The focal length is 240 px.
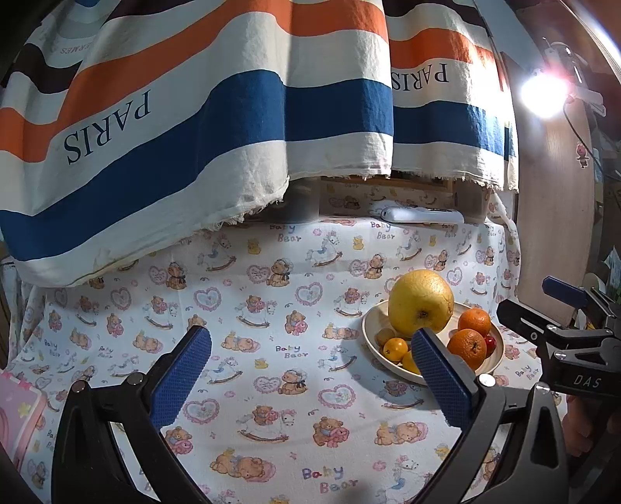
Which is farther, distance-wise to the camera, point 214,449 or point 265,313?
point 265,313

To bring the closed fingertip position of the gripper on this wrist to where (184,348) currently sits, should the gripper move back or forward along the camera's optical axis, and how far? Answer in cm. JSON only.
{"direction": "back", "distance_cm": 4.7}

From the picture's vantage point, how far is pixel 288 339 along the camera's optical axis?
29.5 centimetres

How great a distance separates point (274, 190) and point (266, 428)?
7.88 inches

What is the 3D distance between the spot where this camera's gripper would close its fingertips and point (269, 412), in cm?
12.3

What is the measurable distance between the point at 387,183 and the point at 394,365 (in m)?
0.362

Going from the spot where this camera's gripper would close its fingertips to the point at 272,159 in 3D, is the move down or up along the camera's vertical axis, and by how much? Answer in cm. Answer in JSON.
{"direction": "up", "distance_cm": 11.1}

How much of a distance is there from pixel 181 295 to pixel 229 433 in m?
0.182

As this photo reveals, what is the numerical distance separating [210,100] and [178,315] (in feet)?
0.836

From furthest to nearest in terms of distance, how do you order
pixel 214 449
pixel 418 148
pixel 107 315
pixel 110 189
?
pixel 418 148, pixel 107 315, pixel 110 189, pixel 214 449

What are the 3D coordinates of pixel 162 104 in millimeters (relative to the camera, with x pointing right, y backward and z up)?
(-147, -167, 154)

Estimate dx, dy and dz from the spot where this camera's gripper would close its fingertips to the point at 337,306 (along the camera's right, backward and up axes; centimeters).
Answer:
(3.9, -19.5, -3.1)

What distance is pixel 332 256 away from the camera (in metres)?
0.302

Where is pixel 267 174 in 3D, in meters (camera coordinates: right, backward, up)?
(-0.031, -0.170, 0.063)

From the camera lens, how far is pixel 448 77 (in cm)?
22.3

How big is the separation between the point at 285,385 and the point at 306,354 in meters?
0.058

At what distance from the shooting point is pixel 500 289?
39.7 centimetres

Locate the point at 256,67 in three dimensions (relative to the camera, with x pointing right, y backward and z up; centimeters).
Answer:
(-4.2, -14.1, 15.3)

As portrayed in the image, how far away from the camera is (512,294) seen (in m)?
0.377

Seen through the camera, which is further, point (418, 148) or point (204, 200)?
point (418, 148)

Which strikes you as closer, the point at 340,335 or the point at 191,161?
the point at 191,161

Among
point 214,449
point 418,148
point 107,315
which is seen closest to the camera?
point 214,449

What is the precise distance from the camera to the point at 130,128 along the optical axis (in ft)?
0.550

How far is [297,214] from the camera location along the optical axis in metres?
0.296

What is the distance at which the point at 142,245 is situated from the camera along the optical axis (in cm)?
18.9

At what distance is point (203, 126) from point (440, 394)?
9.13 inches

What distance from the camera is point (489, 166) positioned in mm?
259
